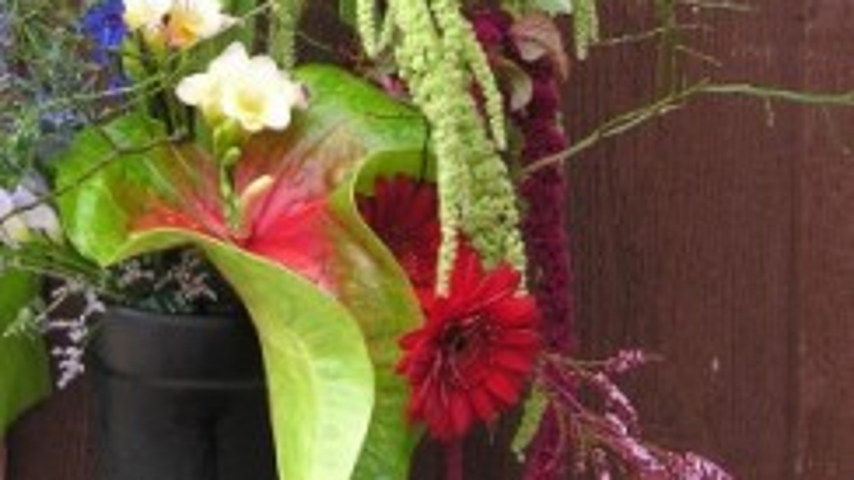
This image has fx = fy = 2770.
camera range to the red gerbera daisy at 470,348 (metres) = 1.40
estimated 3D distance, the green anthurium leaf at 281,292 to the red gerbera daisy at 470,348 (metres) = 0.10
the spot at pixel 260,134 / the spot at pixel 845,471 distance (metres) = 0.52
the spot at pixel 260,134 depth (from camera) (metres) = 1.52
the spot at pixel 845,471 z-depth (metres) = 1.78
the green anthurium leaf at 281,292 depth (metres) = 1.41
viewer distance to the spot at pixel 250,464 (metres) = 1.50
